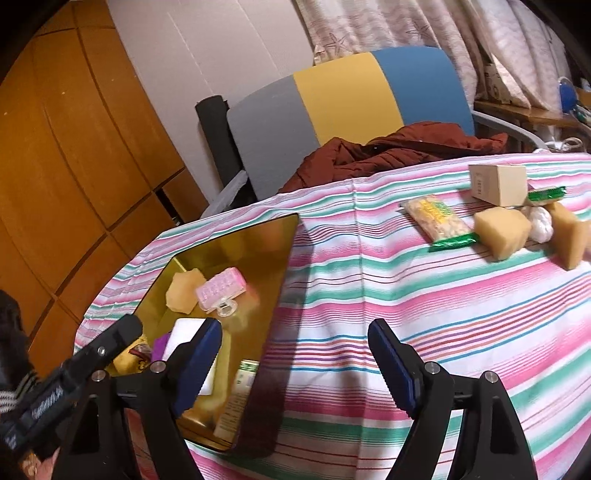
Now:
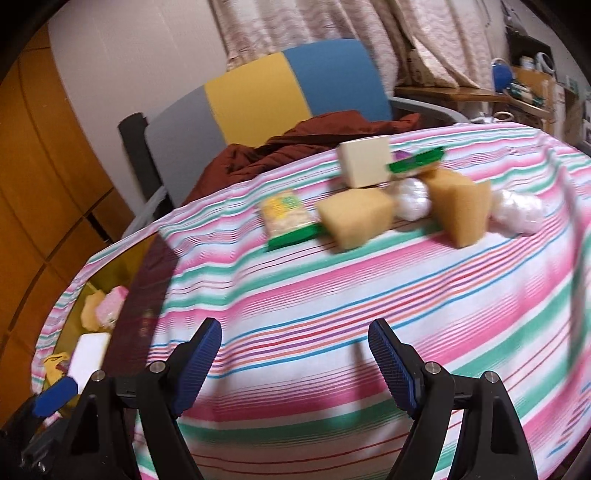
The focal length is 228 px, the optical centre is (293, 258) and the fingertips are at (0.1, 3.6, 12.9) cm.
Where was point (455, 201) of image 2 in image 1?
[572, 233]
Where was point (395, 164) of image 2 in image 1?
[532, 193]
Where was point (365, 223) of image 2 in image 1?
[517, 240]
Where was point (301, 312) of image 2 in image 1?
[479, 310]
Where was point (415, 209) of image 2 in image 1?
[545, 234]
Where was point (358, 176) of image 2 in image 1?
[503, 197]
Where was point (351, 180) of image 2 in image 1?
[495, 199]
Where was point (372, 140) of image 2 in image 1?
[512, 166]
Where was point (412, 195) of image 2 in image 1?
[543, 221]
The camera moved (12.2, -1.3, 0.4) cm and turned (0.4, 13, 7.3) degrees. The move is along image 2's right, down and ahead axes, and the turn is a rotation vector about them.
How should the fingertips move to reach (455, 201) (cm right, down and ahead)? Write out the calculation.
Match in image 1: (572, 233)
Lens distortion: too large to triangulate
Estimated depth ≈ 14.5 cm
Right of the camera ≈ 13.0 cm
Down from the camera ≈ -4.6 cm
From the fingertips = (right, down, depth) - fingertips = (13.0, -4.6, 14.5) - (0.1, 3.6, 12.9) = (12.9, -8.2, 1.6) cm
Between the fingers? no
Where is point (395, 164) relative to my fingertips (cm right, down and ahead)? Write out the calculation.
Match in image 1: (532, 193)
Lens distortion: too large to triangulate
Estimated depth ≈ 18.3 cm
Right of the camera ≈ 9.4 cm
Down from the camera ≈ -8.8 cm
From the fingertips = (right, down, depth) - fingertips = (9.4, -8.8, 18.3) - (0.1, 3.6, 12.9) = (9.3, -12.4, 5.4) cm
Between the fingers? no
